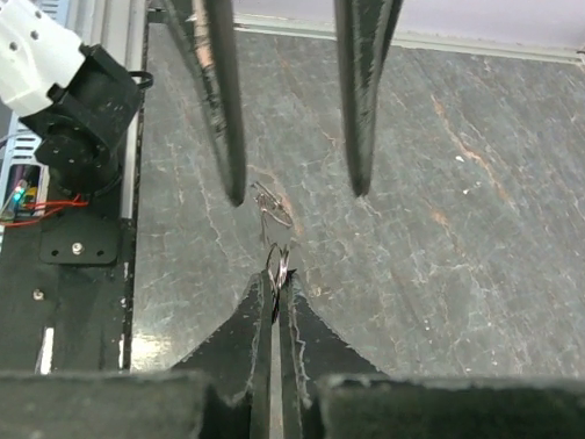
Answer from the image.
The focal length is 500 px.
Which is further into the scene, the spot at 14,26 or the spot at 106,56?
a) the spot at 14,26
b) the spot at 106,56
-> b) the spot at 106,56
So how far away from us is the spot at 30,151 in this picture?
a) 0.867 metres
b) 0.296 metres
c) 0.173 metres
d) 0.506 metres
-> d) 0.506 metres
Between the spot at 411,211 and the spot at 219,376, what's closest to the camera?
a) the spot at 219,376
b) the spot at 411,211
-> a) the spot at 219,376
